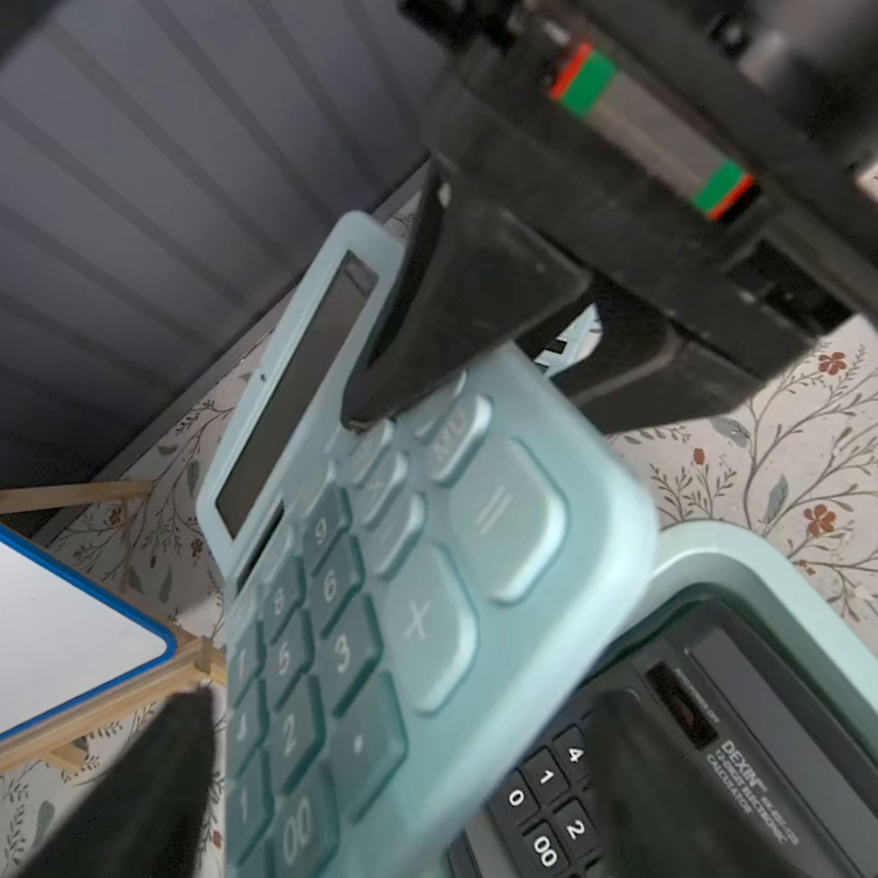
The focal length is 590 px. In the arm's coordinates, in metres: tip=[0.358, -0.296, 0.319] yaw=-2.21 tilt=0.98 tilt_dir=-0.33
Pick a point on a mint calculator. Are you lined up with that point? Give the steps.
Mint calculator: pixel (420, 589)
Going straight down, the gripper lands at: (393, 720)
Gap right in the picture ≈ 0.008 m
Gap up in the picture ≈ 0.018 m
Picture right, in the arm's axes = (cos(yaw), sin(yaw)) = (cos(-2.21), sin(-2.21)) = (-0.597, -0.803)
Picture up, in the arm's axes = (-sin(yaw), cos(yaw)) = (0.803, -0.597)
Move = gap right × picture right + gap up × picture up = 0.008 × (-0.597, -0.803) + 0.018 × (0.803, -0.597) = (0.010, -0.017) m
Target = tip + move = (0.358, -0.296) + (0.010, -0.017) = (0.368, -0.313) m
Distance to move = √(0.010² + (-0.017)²) = 0.01972 m
Lined up (within 0.02 m)? 0.01972 < 0.02, so yes
